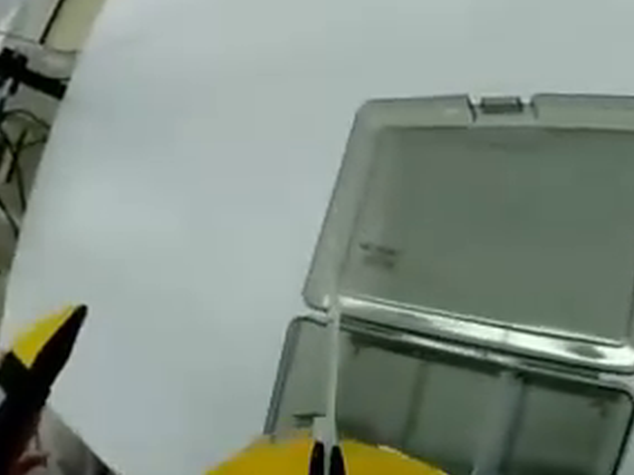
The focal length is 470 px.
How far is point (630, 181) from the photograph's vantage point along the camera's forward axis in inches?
6.48

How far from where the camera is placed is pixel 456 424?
20.9cm

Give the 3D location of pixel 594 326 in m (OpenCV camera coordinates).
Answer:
(0.108, 0.035, 0.160)

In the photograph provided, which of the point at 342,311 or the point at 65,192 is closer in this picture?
the point at 342,311

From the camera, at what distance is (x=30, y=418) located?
0.710ft

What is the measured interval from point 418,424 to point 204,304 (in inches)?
7.19

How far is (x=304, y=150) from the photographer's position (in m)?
0.31

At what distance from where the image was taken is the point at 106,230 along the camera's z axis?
458mm

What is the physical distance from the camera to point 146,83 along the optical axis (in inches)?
19.24

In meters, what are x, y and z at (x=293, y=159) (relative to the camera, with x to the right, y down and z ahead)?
(-0.016, -0.053, 0.318)

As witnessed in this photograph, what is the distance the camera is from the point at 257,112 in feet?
1.16

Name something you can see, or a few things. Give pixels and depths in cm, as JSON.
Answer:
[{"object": "box", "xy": [472, 409], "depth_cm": 20.7}]

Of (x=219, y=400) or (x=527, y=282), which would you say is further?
(x=219, y=400)

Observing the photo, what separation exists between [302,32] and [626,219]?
0.28 metres

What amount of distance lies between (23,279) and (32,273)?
39mm

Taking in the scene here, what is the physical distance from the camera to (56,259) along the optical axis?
0.53m

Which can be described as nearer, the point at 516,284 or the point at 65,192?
the point at 516,284

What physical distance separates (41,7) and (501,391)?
4.96 metres
